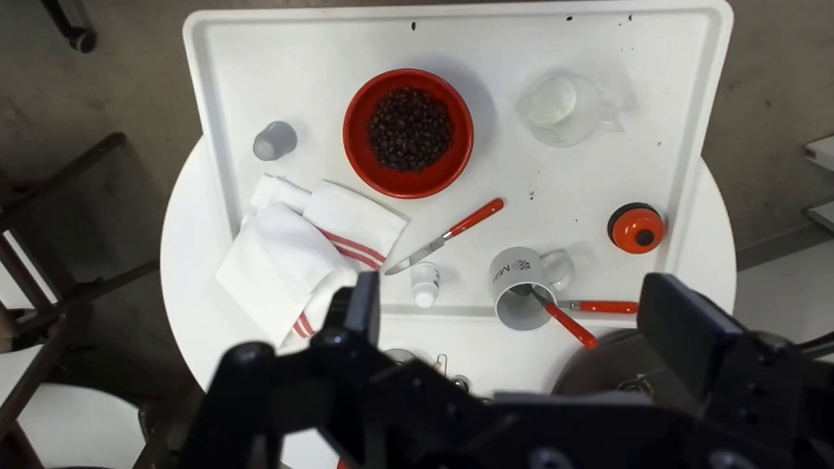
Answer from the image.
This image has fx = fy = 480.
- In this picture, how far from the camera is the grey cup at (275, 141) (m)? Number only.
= 0.613
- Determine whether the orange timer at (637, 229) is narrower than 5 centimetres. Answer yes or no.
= no
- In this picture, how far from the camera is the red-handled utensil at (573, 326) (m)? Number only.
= 0.644
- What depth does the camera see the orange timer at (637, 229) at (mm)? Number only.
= 647
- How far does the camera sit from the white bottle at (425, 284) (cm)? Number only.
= 73.1
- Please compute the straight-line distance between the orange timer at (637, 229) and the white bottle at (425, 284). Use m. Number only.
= 0.308
